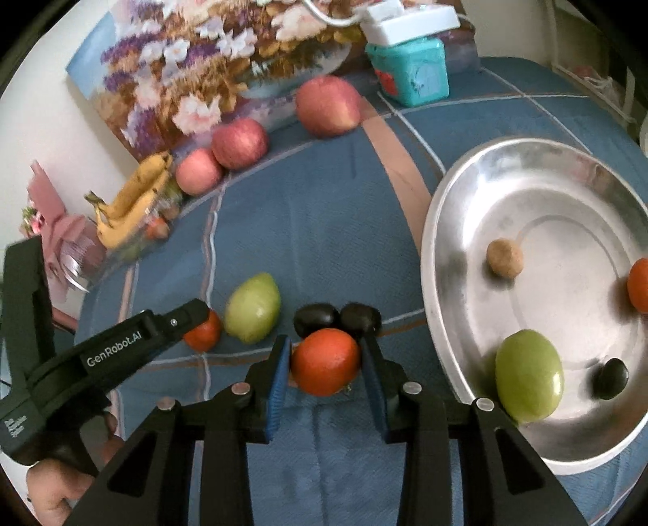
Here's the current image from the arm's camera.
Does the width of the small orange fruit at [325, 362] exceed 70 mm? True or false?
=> False.
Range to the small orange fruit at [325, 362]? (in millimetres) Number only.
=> 108
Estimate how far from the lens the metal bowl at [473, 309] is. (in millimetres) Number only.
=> 130
